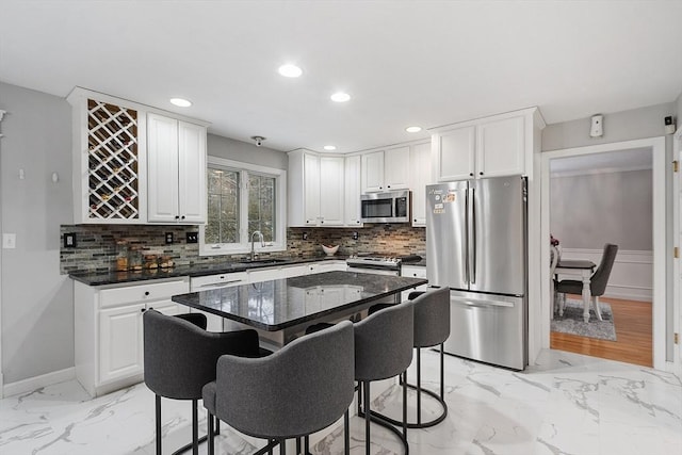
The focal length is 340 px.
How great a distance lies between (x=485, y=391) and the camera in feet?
8.77

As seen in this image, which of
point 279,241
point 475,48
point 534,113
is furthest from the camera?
point 279,241

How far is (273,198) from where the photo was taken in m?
4.82

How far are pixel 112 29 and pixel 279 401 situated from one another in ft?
7.02

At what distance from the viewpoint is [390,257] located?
14.5ft

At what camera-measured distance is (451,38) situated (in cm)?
199

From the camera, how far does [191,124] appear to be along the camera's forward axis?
339 centimetres

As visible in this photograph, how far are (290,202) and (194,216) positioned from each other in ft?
5.24

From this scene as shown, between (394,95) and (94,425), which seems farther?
(394,95)

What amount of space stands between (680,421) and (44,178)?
197 inches

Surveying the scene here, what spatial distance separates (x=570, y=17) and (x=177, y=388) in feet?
8.81

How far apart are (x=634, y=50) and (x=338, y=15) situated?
189 centimetres

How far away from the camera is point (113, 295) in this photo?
102 inches

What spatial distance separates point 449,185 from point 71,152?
3442 millimetres

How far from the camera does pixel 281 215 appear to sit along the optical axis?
4.76 metres

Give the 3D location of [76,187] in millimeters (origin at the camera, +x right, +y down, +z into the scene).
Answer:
(-2205, -337, 2824)

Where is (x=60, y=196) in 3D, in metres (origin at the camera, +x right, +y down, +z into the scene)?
(-2.36, -0.26, 2.85)

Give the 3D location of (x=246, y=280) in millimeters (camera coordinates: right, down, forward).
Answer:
(-997, 563, 3586)

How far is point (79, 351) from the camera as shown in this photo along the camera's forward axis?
2807mm

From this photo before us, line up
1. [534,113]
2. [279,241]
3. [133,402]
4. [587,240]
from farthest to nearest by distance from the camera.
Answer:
[587,240] > [279,241] > [534,113] > [133,402]

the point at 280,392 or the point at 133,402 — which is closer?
the point at 280,392

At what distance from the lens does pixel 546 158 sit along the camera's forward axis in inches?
140

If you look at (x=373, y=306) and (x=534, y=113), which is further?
(x=534, y=113)
